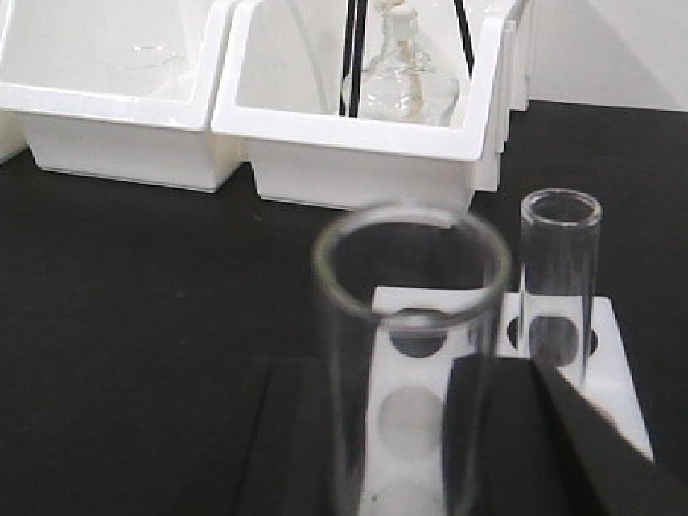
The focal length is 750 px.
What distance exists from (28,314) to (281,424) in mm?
318

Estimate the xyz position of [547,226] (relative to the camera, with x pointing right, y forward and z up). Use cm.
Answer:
(3.9, 14.4, 0.6)

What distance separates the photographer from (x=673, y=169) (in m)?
0.479

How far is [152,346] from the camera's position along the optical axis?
1.170 feet

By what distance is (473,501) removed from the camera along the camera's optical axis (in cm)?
8.8

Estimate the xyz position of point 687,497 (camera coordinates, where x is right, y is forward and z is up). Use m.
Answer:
(0.036, 0.079, -0.025)

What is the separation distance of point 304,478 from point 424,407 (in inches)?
0.63

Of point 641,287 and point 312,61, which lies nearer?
point 641,287

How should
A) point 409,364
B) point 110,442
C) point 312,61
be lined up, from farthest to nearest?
1. point 312,61
2. point 110,442
3. point 409,364

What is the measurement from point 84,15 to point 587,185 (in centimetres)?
36.3

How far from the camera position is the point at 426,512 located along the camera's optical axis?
0.095 m

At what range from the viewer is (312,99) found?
0.524 meters

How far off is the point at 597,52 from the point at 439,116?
0.528 ft

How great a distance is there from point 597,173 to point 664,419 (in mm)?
218

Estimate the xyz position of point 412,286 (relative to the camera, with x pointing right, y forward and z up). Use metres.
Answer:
(0.009, 0.101, -0.004)

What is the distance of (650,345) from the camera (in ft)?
1.111

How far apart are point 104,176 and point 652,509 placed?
47.0cm

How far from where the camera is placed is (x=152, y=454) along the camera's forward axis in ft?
0.991

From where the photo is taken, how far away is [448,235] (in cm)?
10.0

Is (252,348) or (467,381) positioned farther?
(252,348)

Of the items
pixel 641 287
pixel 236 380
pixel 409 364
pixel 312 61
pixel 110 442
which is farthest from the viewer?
pixel 312 61

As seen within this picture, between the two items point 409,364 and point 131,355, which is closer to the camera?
point 409,364

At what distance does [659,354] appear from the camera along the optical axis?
0.333 meters
